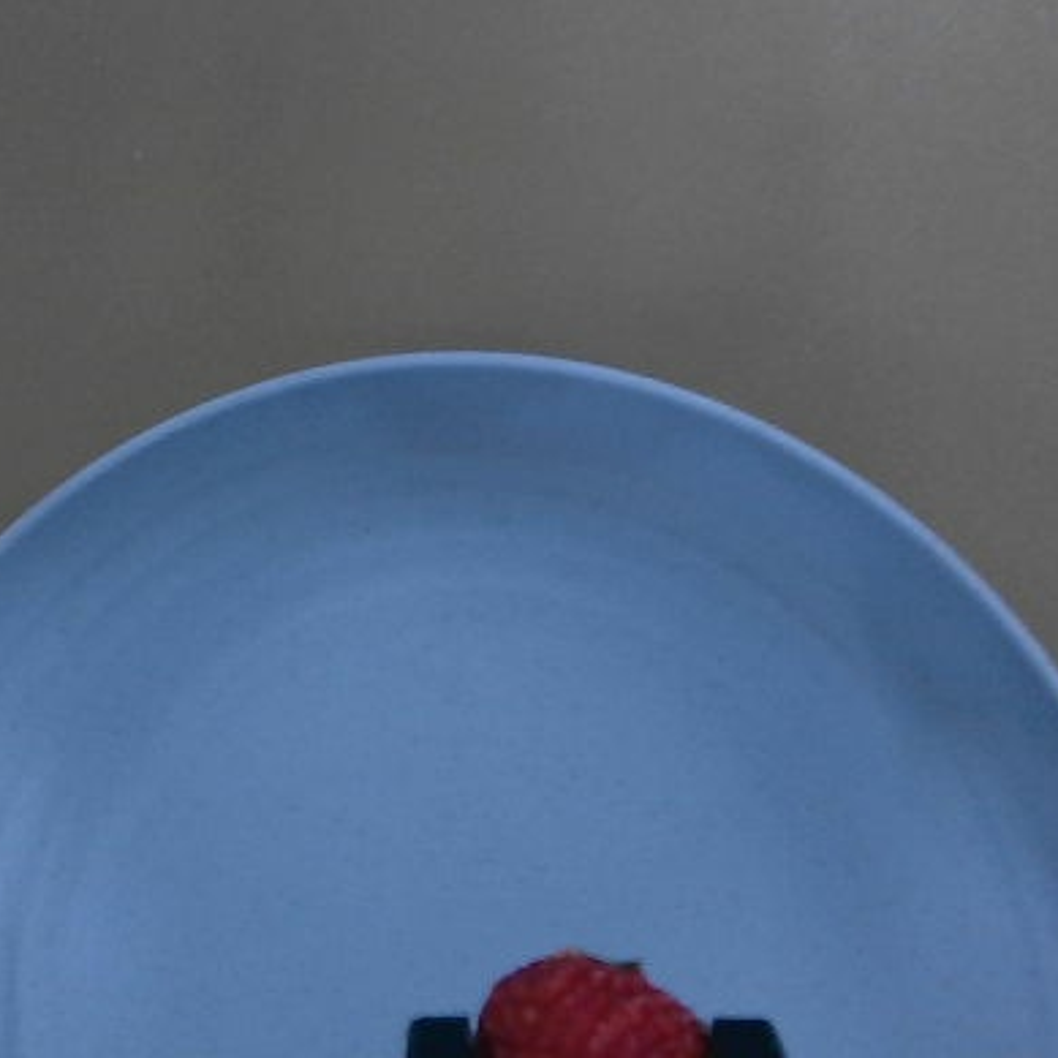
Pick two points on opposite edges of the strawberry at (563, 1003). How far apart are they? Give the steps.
Physical span ≈ 2.2 cm
Opposite edges: (485, 1003), (681, 1003)
Apparent span = 681 - 485 = 196 px
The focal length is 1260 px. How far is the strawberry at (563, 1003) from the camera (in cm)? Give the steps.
Depth = focal length · physical span / apparent span = 1260 · 2.2 / 196 = 14.1 cm
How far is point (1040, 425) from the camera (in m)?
0.232
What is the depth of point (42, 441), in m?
0.249
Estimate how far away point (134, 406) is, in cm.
24.9
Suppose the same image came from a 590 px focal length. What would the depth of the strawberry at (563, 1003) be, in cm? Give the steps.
Depth = focal length · physical span / apparent span = 590 · 2.2 / 196 = 6.6 cm
